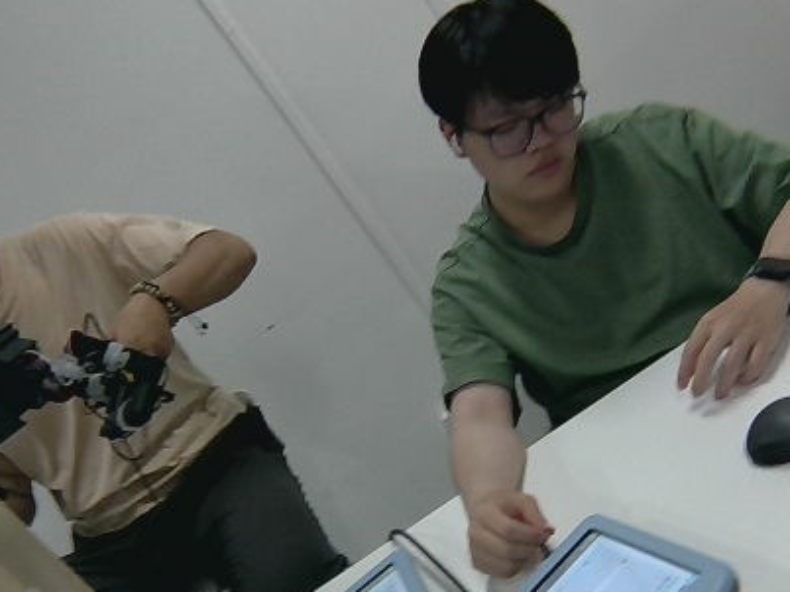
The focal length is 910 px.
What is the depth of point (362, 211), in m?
2.264
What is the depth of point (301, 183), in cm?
222.7
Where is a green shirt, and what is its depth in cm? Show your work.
Location: (680, 191)
Opposite edges: (445, 367), (763, 140)
Size in pixels = √((763 − 445)² + (367 − 140)²) = 391 px
Real size ≈ 51.2 cm
Distance from the camera = focal length × real size ÷ size in pixels = 910 × 51.2 ÷ 391 = 119.2 cm
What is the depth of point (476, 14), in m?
1.038
